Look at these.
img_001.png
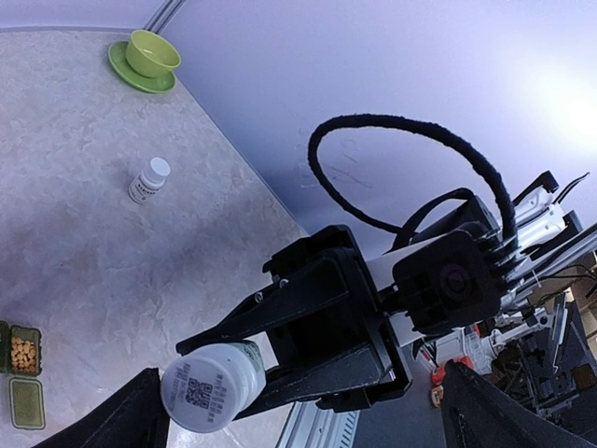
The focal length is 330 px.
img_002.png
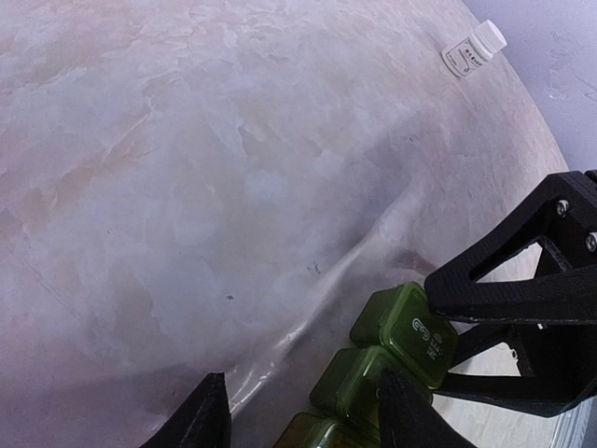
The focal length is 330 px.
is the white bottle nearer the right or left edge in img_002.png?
right
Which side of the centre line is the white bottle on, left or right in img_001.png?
left
